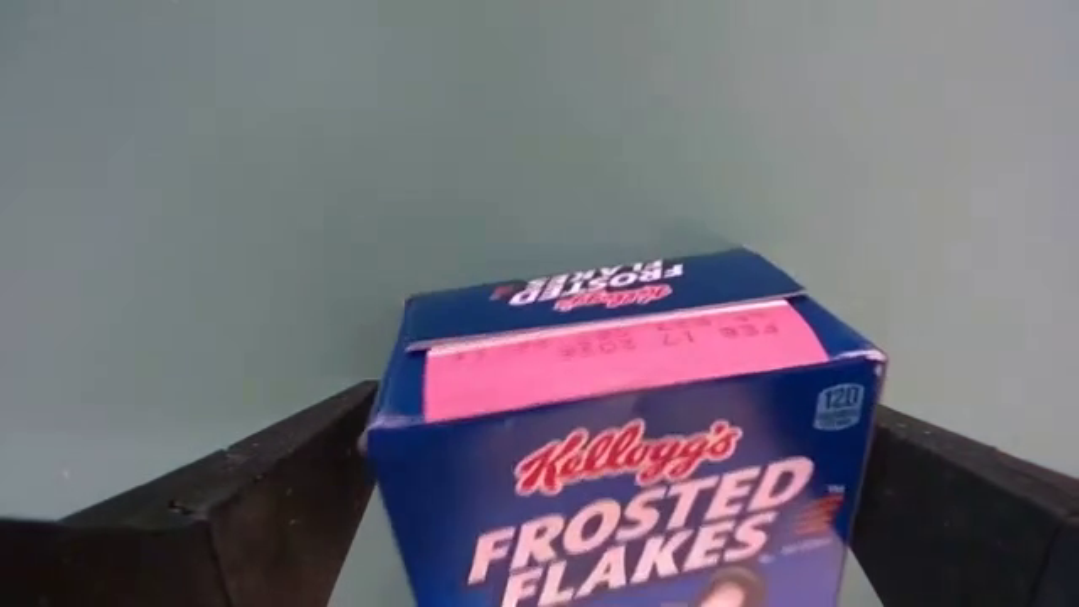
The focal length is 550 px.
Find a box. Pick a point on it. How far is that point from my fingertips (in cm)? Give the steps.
Where the fingertips would meet: at (594, 405), depth ≈ 11.0 cm
Box: at (624, 491), depth ≈ 7.9 cm
Forward = object depth - fingertip depth = 7.9 - 11.0 = -3.1 cm
Right of the fingertips ≈ 0.2 cm
Down from the fingertips ≈ 0.7 cm
Distance = √(forward² + right² + down²) = √((-3.1)² + 0.2² + 0.7²) = 3.2 cm
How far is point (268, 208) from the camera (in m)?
0.099
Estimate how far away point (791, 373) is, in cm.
7.4
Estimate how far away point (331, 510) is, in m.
0.083
